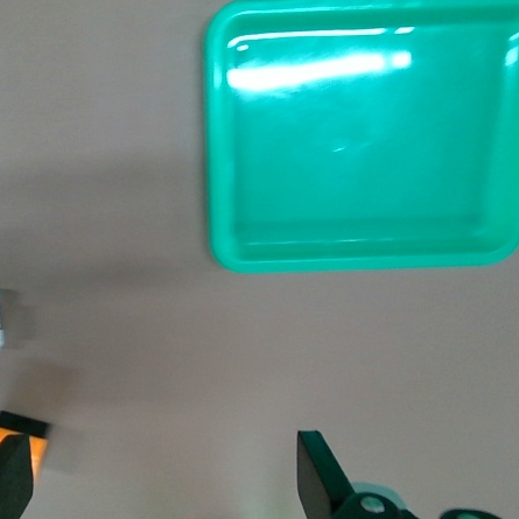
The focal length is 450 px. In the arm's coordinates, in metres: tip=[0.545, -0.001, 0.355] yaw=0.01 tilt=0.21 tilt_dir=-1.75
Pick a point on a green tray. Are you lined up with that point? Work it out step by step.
Green tray: at (376, 123)
Going straight down, the gripper lands at: (193, 226)
Gap right in the image ~ 0.190 m
Gap up in the image ~ 0.110 m
Image right, in the arm's axes = (cos(yaw), sin(yaw)) = (cos(0.01), sin(0.01)) = (1.000, 0.010)
Image up, in the arm's axes = (-sin(yaw), cos(yaw)) = (-0.010, 1.000)
Move = gap right * image right + gap up * image up = 0.190 * (1.000, 0.010) + 0.110 * (-0.010, 1.000) = (0.189, 0.112) m
New position = tip + move = (0.545, -0.001) + (0.189, 0.112) = (0.734, 0.111) m
Distance to move = sqrt(0.189**2 + 0.112**2) = 0.220 m
Lined up (within 0.02 m)? 0.220 >= 0.02, so no
